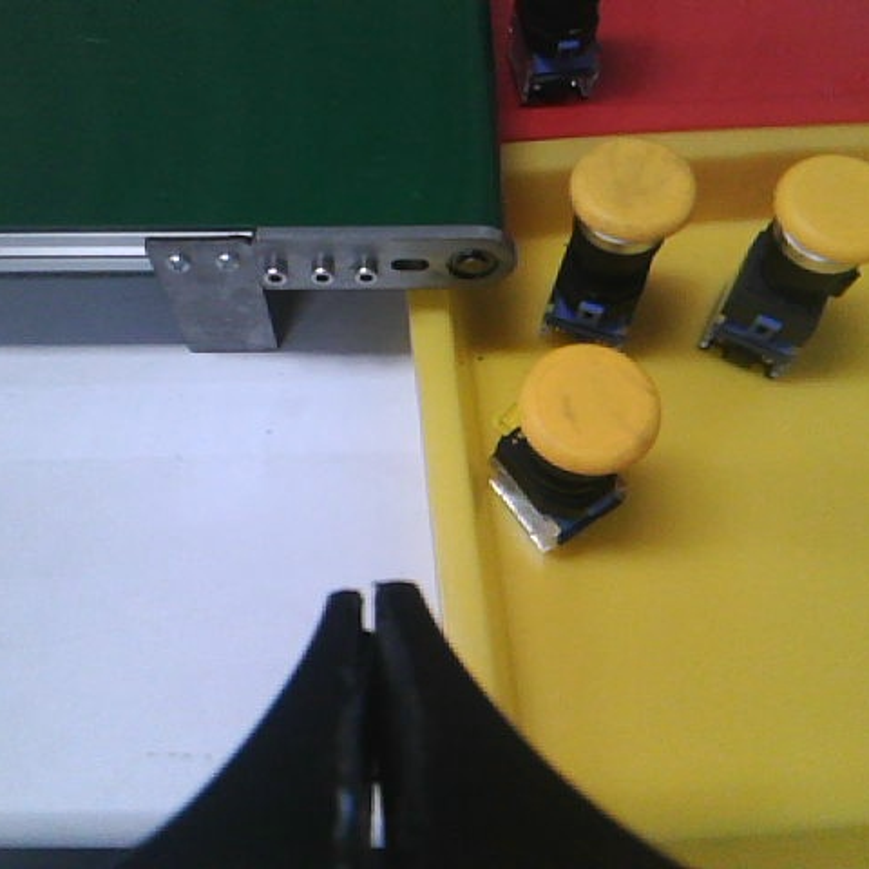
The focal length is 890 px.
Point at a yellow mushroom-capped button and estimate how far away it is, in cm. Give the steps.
Pixel: (591, 406)
Opposite edges: (522, 387), (656, 432)
Span in pixels = sqrt((656 - 522)^2 + (432 - 387)^2) = 141 px
Real span: about 3.7 cm
Depth = focal length * real span / span in pixels = 890 * 3.7 / 141 = 23.4 cm
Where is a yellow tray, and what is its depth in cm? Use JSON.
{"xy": [726, 659], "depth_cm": 28.1}
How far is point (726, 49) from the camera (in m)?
0.388
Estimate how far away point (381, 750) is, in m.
0.091
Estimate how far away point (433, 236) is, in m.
0.269
